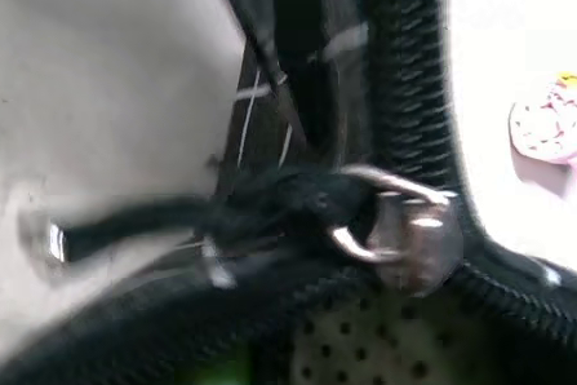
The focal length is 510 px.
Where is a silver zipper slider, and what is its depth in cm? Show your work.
Position in the image: (413, 247)
Opposite edges: (380, 277), (411, 182)
Size in the image = √((411 − 380)² + (277 − 182)²) = 100 px
True size ≈ 1.2 cm
Distance = focal length × true size ÷ size in the image = 510 × 1.2 ÷ 100 = 6.1 cm
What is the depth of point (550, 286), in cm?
6.2
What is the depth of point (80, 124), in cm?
13.7
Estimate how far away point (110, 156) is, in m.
0.143
